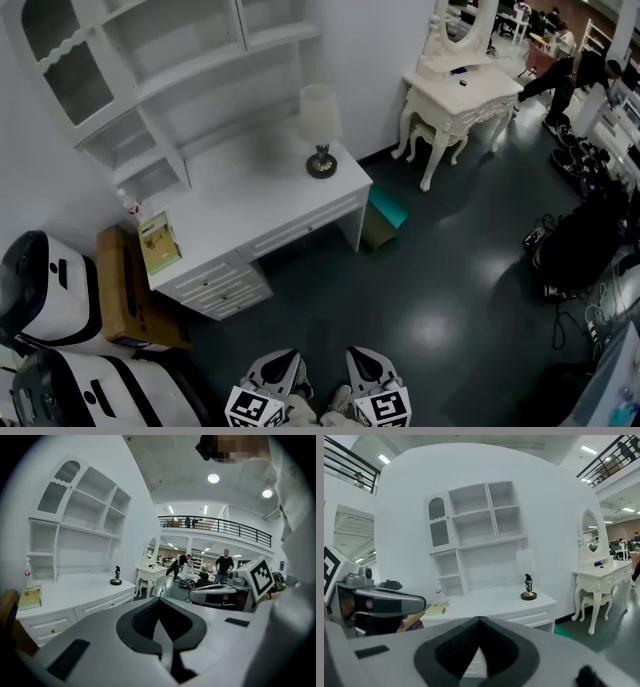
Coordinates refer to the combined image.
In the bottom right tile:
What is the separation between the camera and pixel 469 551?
122.3 centimetres

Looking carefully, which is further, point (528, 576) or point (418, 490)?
point (418, 490)

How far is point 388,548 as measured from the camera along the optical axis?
122.7cm

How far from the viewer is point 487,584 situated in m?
1.216

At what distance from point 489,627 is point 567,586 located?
1.638 m

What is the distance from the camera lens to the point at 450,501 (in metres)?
1.008

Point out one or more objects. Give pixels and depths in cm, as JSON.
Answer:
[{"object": "lamp", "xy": [529, 587], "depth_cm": 75.5}]

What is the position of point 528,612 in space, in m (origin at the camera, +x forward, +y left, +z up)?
(0.608, -0.313, -0.338)

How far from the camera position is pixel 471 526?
1206 mm

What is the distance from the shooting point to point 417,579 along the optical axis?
4.027 ft

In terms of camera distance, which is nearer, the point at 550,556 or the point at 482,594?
the point at 482,594

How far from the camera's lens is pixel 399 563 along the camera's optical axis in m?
1.230

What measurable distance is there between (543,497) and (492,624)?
5.266ft

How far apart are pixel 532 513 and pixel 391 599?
1.438 m

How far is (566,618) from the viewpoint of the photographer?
1.194 m

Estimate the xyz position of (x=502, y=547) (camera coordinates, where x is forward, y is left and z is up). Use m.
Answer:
(1.199, -0.237, 0.162)

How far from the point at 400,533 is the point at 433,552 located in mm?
756

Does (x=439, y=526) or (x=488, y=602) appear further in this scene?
(x=439, y=526)
